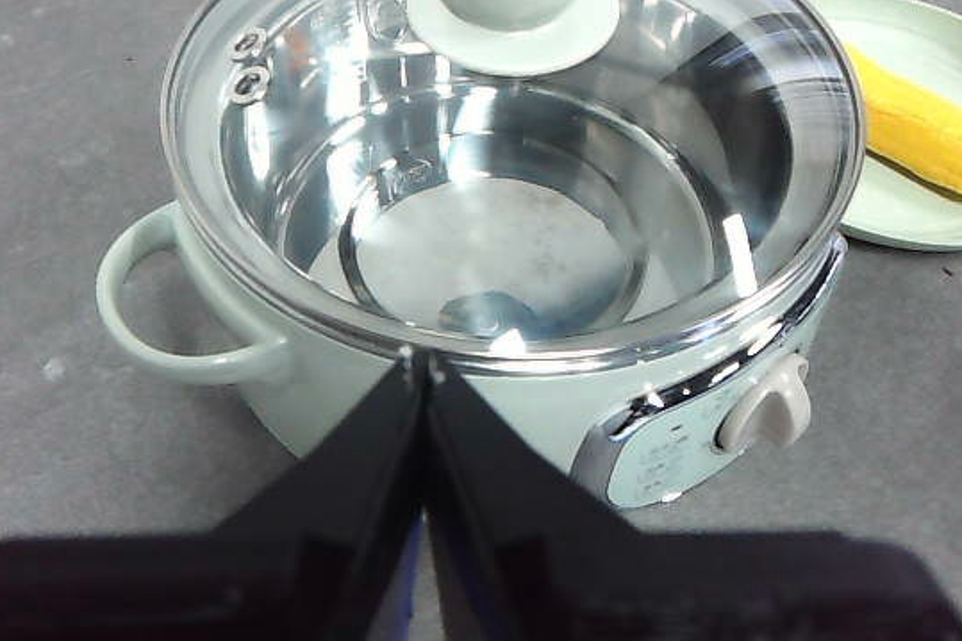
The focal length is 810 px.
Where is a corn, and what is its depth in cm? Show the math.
Pixel: (918, 127)
Opposite edges: (889, 160), (928, 89)
Size in the image = sqrt((928 - 889)^2 + (160 - 89)^2) = 81 px
True size ≈ 4.1 cm
Depth = focal length * true size / size in the image = 810 * 4.1 / 81 = 41.0 cm
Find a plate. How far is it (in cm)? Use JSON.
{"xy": [921, 41], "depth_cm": 49.8}
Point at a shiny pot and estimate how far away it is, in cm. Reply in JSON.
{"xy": [534, 140], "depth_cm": 38.6}
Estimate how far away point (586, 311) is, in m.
0.351
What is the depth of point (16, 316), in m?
0.394
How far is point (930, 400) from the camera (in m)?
0.353
